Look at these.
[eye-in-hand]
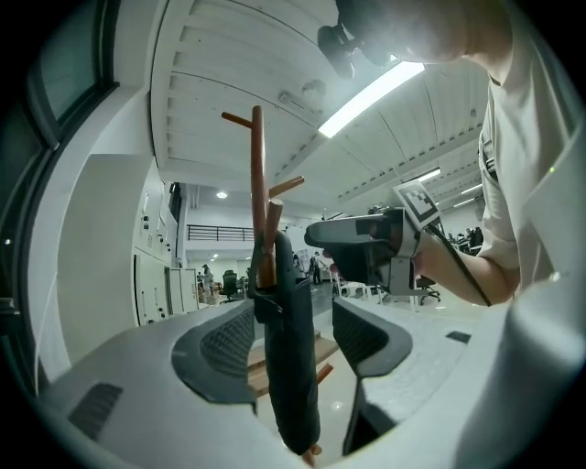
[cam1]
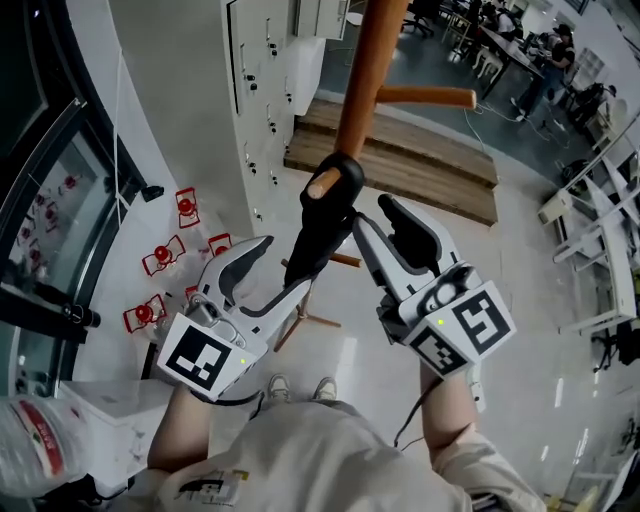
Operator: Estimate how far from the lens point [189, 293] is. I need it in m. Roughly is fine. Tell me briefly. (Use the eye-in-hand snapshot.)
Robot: Estimated at 1.1m.
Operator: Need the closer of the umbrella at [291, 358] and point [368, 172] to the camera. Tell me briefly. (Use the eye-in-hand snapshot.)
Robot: That would be the umbrella at [291, 358].
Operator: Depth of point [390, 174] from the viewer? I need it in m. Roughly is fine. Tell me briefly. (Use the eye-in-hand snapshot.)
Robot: Its depth is about 2.6m.
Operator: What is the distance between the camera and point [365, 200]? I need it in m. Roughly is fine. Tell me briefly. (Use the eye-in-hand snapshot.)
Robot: Depth: 4.0m.
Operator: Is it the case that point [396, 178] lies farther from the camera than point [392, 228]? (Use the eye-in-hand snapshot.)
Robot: Yes
